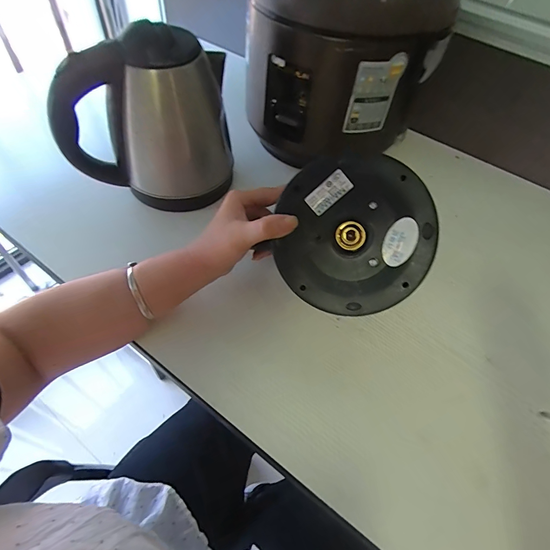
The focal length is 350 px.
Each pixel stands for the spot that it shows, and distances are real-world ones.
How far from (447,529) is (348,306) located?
242mm

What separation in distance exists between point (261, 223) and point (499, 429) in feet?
1.048

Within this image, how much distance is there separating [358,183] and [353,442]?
0.940ft

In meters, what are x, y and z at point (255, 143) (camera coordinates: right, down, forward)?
(-0.036, -0.245, 0.656)

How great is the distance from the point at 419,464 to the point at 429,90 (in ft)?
1.665

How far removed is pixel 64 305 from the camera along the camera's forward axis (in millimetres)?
339

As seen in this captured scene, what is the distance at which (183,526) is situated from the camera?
0.465 metres

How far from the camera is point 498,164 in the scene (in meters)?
0.618

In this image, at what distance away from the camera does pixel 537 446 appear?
13.37 inches

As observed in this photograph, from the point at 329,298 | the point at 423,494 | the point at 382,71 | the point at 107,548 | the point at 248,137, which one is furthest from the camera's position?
the point at 248,137

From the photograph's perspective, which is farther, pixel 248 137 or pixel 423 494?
pixel 248 137

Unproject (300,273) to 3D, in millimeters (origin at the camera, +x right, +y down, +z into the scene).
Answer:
(23, -2, 319)

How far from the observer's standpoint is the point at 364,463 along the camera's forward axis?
1.276 ft

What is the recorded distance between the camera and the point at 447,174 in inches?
23.02

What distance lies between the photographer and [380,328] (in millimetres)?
408

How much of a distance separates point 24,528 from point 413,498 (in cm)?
34.1

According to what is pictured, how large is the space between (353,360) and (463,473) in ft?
0.499

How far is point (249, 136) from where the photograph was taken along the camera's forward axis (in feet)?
2.048

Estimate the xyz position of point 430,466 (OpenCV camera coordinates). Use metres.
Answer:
(0.164, 0.202, 0.370)

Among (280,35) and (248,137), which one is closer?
(280,35)

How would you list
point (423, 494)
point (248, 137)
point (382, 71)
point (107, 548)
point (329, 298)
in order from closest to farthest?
point (107, 548), point (329, 298), point (423, 494), point (382, 71), point (248, 137)

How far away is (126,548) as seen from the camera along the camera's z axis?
245 mm

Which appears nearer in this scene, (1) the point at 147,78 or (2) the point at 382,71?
(1) the point at 147,78
